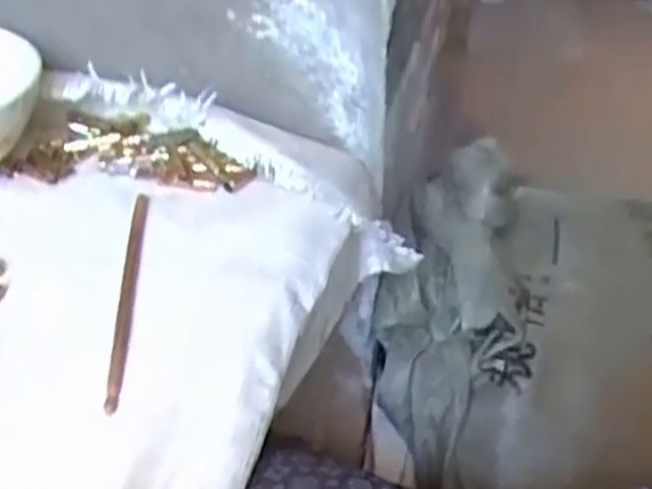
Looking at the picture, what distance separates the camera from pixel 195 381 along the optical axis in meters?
0.435

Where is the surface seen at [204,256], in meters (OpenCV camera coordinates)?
(-0.072, 0.007, 0.516)

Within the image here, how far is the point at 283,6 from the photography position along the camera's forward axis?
56.0 cm

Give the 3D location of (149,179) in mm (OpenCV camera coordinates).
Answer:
(-117, -43, 579)

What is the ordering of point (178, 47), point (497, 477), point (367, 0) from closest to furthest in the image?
point (367, 0), point (178, 47), point (497, 477)

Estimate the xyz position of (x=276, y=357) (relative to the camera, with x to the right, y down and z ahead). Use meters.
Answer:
(-0.026, 0.059, 0.454)

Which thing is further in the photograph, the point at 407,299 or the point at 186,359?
the point at 407,299

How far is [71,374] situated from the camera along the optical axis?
1.474 ft

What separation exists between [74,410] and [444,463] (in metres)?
0.387

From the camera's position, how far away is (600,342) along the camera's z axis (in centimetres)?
76.7

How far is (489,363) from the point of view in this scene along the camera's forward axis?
0.754m

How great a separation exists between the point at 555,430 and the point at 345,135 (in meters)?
0.315

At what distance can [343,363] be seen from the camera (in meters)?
0.774

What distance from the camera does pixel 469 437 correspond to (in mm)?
730

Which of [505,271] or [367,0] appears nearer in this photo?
[367,0]

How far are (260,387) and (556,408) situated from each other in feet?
1.229

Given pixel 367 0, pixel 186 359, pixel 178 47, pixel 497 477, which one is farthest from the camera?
pixel 497 477

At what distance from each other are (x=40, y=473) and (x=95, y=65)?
0.307 metres

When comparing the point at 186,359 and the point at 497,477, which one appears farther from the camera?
the point at 497,477

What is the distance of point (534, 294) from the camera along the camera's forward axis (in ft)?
2.619

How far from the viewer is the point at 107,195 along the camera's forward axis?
0.569 m

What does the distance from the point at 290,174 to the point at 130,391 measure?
0.631 feet

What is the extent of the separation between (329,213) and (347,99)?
0.302ft
